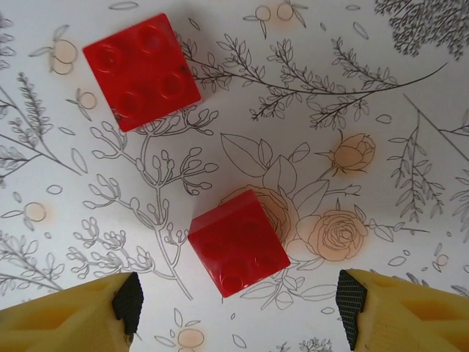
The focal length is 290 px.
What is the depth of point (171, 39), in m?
0.10
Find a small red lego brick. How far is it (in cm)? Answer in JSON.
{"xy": [139, 65], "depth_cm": 9.7}
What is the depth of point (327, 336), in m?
0.15
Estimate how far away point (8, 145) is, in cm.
11.9
